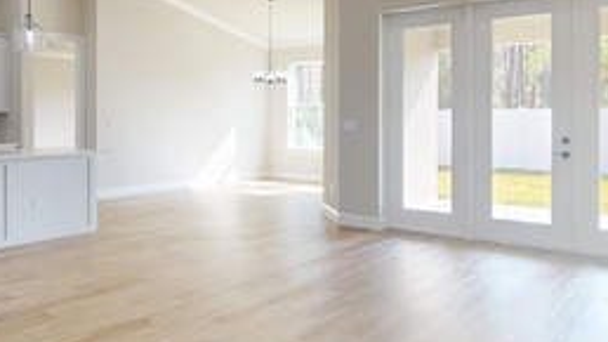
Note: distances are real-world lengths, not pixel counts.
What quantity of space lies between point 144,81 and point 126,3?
4.07ft

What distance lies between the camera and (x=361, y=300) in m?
4.00

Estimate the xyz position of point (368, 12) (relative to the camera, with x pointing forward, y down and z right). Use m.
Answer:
(6.27, -1.69, 0.65)

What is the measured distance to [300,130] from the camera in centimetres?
1175

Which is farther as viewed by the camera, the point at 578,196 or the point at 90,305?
the point at 578,196

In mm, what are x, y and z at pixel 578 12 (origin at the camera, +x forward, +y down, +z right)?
(5191, -1363, 2295)

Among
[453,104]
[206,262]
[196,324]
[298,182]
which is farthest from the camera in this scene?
[298,182]

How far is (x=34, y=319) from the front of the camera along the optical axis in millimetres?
3459

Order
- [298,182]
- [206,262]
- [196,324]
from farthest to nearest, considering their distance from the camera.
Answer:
1. [298,182]
2. [206,262]
3. [196,324]

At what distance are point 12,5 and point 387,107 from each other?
203 inches

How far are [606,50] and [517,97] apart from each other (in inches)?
31.4

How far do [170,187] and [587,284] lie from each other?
6766 mm

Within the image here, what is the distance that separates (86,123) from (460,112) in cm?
534

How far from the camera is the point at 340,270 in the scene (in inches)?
188

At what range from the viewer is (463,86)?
5.81 metres

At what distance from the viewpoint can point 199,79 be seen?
1019 cm

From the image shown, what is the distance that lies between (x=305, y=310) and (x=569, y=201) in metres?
2.83

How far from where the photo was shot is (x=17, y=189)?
5435 mm

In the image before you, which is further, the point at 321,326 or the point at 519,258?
the point at 519,258

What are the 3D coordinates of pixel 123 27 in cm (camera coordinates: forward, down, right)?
(869, -220, -278)

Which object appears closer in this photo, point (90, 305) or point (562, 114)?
point (90, 305)

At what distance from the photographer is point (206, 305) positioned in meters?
3.80

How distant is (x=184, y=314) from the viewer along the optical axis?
362 centimetres
